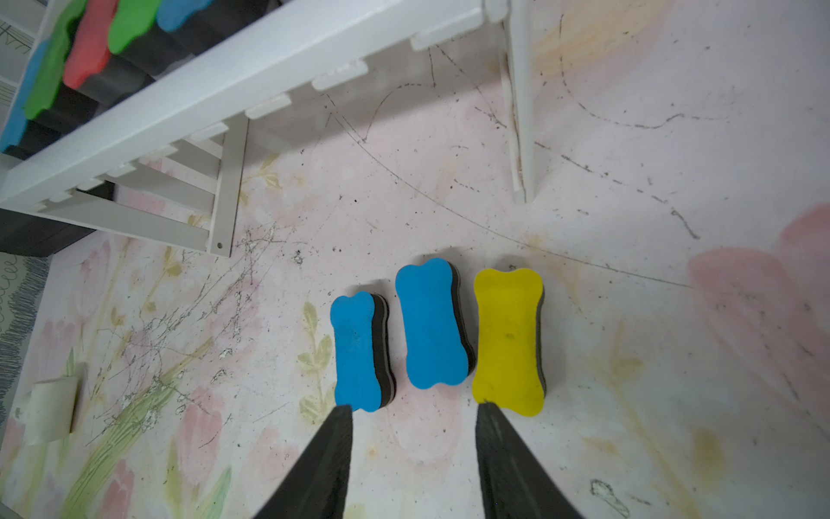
gripper aperture needed for the yellow eraser seen at (508, 382), in millimetres? Answer in a sentence.
=> I'd say 32mm.
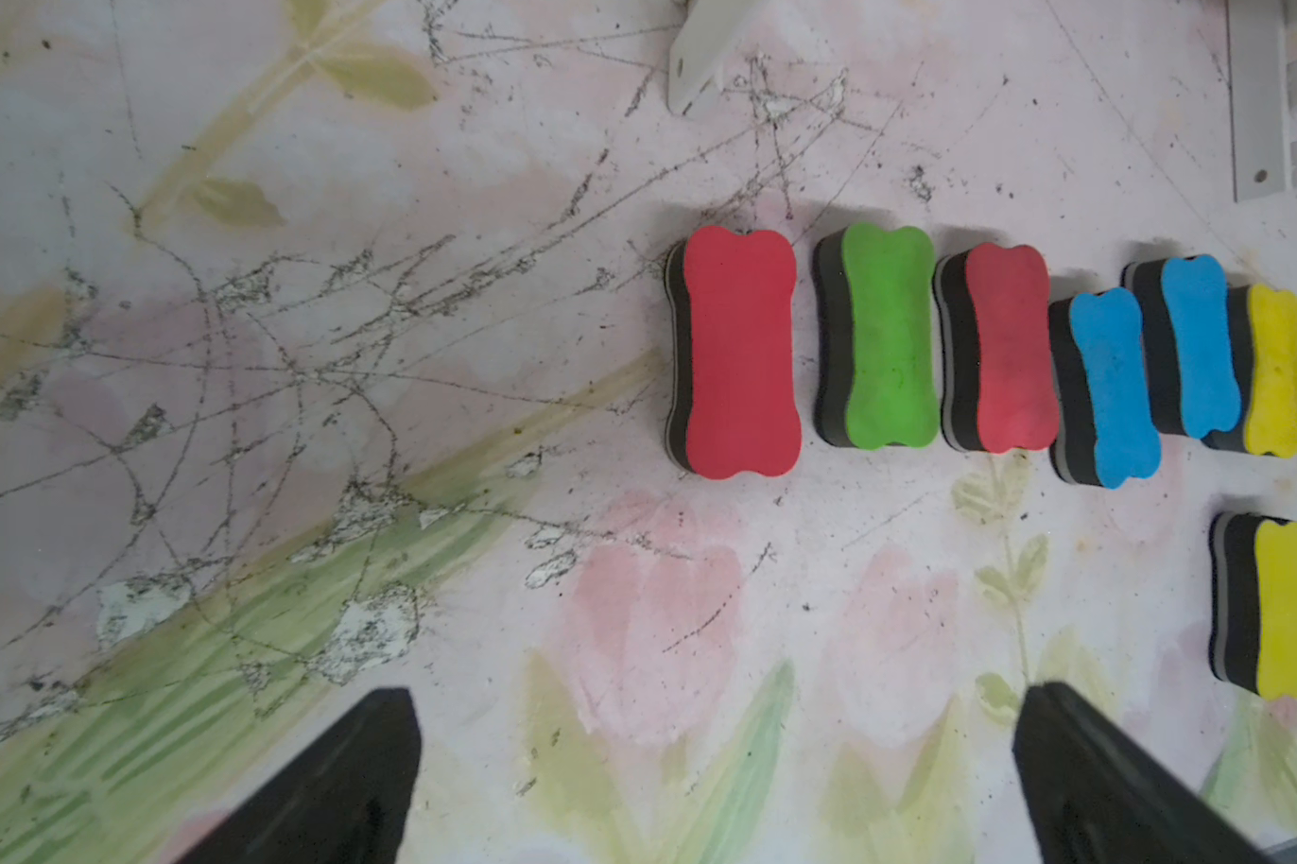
gripper aperture needed for the red eraser seen at (733, 276), in millimetres? Answer in a sentence.
=> I'd say 36mm.
